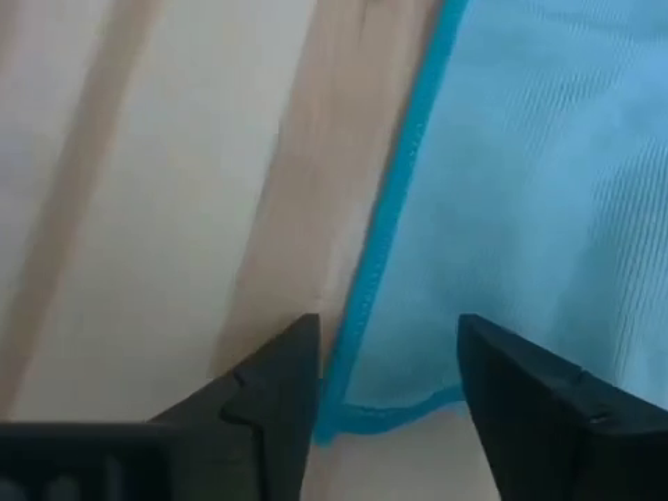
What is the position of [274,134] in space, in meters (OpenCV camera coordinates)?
(-0.015, -0.029, 0.113)

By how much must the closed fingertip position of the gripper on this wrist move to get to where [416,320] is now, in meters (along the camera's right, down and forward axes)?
(0.008, -0.001, 0.011)

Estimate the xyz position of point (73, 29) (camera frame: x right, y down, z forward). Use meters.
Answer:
(-0.058, -0.049, 0.102)

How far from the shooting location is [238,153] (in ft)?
0.361

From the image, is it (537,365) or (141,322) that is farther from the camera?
(141,322)

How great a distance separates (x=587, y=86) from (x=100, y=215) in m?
0.137

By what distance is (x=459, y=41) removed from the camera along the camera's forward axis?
0.127 meters

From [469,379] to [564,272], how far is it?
2.03 inches

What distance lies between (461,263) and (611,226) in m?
0.048

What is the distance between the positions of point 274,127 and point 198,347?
0.184ft

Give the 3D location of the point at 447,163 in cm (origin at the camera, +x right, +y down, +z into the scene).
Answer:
(3.1, -2.4, 12.4)

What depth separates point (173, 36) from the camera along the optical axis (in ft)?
0.352

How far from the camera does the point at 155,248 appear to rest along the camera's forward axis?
0.341ft

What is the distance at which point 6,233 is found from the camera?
0.316 ft

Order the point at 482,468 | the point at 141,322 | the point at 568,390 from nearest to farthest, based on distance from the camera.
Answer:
the point at 568,390 < the point at 141,322 < the point at 482,468

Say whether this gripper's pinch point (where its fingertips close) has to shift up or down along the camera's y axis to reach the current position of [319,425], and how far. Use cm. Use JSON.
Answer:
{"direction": "down", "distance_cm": 2.4}

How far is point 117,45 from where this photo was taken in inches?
4.10

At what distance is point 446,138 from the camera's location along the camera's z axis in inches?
4.90

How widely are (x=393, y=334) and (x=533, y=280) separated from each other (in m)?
0.045

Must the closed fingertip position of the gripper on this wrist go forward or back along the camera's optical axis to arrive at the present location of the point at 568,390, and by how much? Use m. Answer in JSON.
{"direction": "back", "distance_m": 0.042}

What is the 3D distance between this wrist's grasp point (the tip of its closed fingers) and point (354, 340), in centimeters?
1.1

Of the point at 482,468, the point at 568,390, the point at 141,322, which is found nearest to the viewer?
the point at 568,390

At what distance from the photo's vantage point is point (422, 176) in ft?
0.401

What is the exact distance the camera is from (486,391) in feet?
0.299

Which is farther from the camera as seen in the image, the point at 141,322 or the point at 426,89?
the point at 426,89

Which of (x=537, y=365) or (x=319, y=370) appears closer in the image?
(x=537, y=365)
